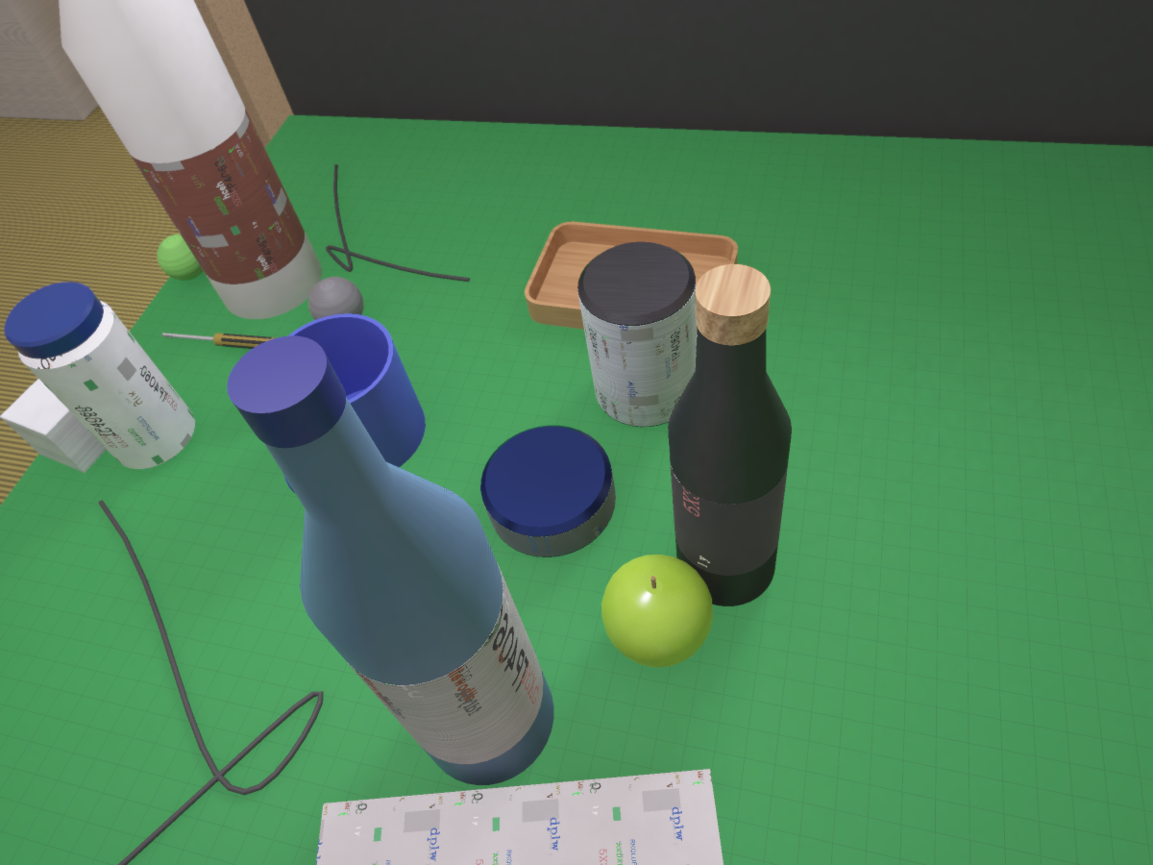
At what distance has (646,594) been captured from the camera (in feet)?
1.513

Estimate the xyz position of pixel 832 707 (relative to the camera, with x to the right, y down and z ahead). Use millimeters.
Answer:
(140, 151, 469)

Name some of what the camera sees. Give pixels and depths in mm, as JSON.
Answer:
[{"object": "bottle", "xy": [729, 442], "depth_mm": 392}]

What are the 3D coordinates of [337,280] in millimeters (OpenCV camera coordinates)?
(-188, -120, 675)

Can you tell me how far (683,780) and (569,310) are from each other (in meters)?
0.351

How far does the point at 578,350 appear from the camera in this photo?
0.653m

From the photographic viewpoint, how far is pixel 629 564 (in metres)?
0.482

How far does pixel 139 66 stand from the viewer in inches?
21.40

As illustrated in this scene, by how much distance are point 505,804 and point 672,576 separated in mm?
147

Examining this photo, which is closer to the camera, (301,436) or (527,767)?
(301,436)

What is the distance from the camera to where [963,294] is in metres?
0.637

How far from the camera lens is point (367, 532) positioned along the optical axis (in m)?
0.296

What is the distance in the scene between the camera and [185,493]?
2.025 feet

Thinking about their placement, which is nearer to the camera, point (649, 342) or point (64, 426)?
point (649, 342)

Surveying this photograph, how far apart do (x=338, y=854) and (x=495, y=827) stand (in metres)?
0.082

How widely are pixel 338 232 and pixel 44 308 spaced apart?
0.926ft

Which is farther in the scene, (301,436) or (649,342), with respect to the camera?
(649,342)

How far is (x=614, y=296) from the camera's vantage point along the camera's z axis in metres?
0.526
